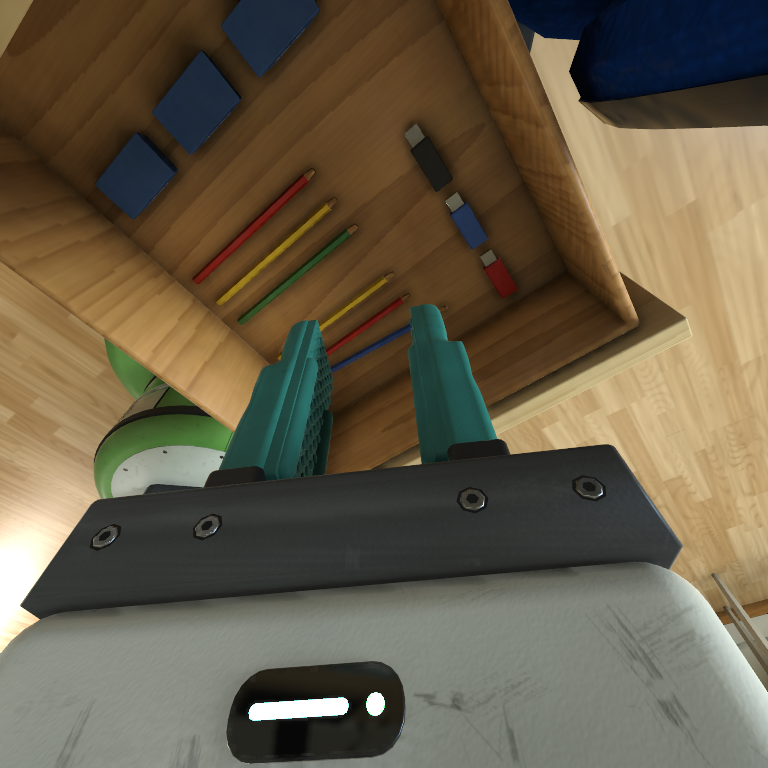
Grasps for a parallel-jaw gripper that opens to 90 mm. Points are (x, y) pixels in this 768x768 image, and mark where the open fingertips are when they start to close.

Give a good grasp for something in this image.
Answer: [[445, 233], [484, 205]]

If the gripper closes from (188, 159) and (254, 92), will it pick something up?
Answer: Yes

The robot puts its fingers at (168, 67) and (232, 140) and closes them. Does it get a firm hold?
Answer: Yes

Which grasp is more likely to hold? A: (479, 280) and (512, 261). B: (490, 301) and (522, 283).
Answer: A

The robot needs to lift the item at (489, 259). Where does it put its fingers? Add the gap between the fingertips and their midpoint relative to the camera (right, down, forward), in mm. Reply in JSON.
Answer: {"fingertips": [[481, 281], [512, 262]], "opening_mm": 33, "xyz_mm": [111, -110, 382]}

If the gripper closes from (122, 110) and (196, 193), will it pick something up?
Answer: Yes

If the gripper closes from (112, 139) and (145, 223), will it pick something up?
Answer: No

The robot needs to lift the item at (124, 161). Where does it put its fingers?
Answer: [[109, 144], [171, 205]]

